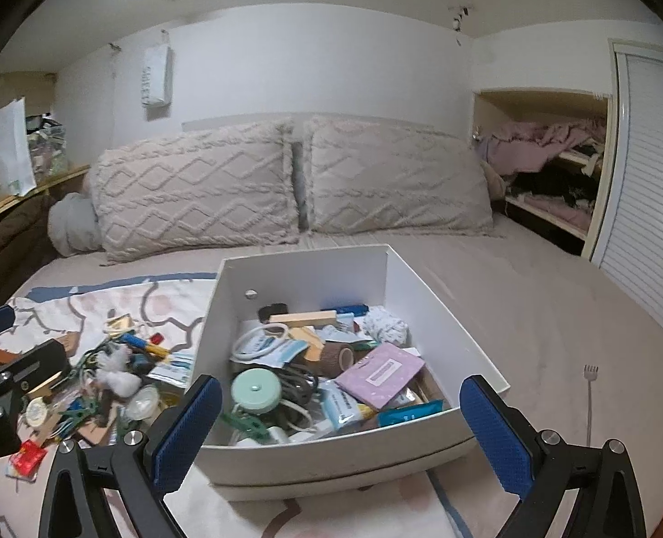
depth to the surface at (510, 143) = 94.2 centimetres
lens-to-surface at (207, 516) distance = 16.5 centimetres
measured depth of the surface at (335, 174) = 78.9 centimetres
range the surface at (229, 519) to the surface at (267, 313) = 29.1 centimetres
viewer distance to the surface at (429, 128) = 119.1 centimetres
the surface at (267, 313) distance from viewpoint = 41.1 centimetres
lens-to-surface at (229, 519) distance = 16.8 centimetres
